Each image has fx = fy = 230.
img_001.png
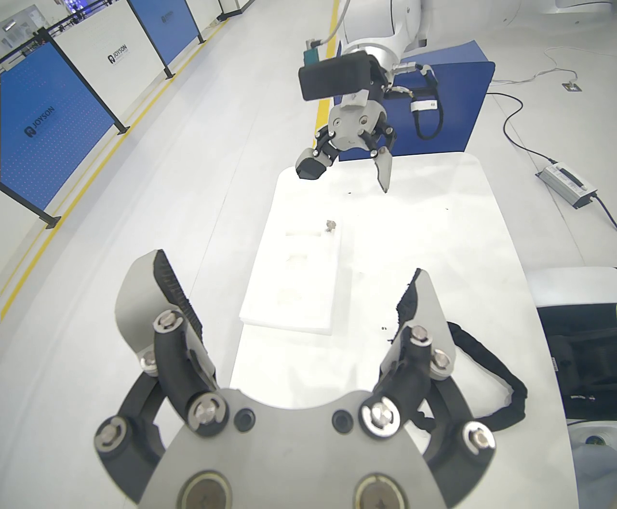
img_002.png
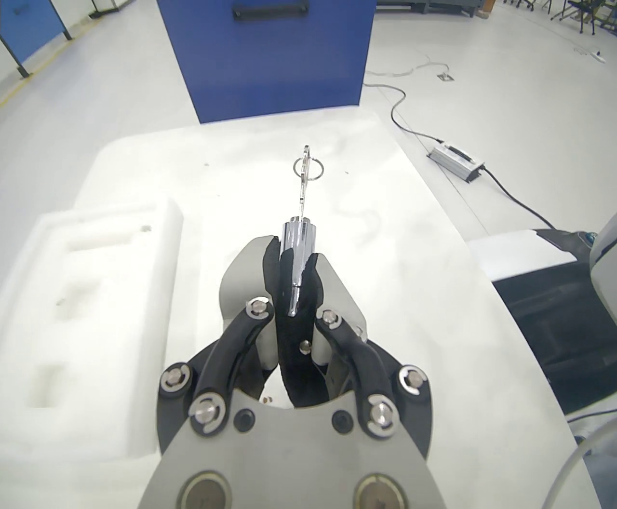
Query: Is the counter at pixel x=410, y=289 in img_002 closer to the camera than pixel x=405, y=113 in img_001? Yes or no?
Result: Yes.
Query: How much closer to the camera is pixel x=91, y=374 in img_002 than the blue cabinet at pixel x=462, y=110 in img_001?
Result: 0.40 meters.
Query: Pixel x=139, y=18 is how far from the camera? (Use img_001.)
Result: About 2.89 meters.
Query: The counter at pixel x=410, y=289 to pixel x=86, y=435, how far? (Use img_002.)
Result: About 0.35 meters.
